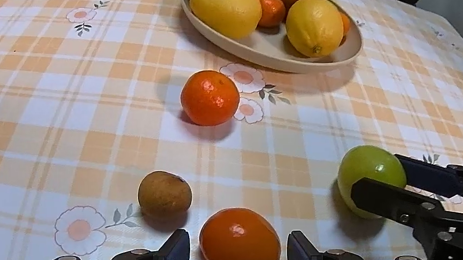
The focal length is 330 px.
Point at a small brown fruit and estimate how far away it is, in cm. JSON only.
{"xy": [163, 198], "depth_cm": 16.8}
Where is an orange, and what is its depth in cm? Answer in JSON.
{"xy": [239, 243], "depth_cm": 15.2}
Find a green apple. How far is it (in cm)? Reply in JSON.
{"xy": [370, 171], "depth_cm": 18.8}
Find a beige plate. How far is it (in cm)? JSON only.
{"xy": [288, 62], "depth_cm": 25.7}
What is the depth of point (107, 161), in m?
0.20
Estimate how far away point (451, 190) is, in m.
0.19
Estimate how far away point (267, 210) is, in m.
0.20
